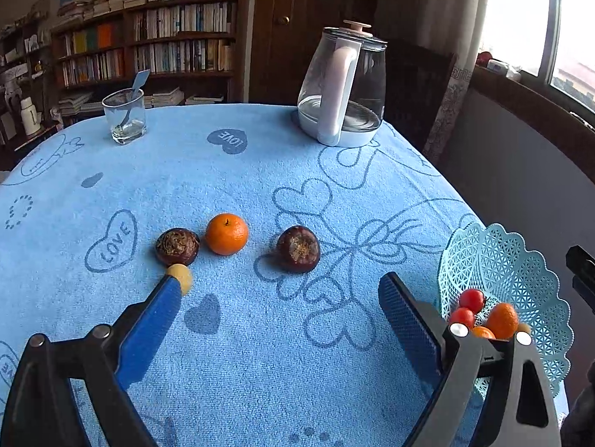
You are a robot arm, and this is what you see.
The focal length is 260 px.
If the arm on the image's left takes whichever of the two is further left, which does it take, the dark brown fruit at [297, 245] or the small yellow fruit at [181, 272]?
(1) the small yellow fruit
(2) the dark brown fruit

1

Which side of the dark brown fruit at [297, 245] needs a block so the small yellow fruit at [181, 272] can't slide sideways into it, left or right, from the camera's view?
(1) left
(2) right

1

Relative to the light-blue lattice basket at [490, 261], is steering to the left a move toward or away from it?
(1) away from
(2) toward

1

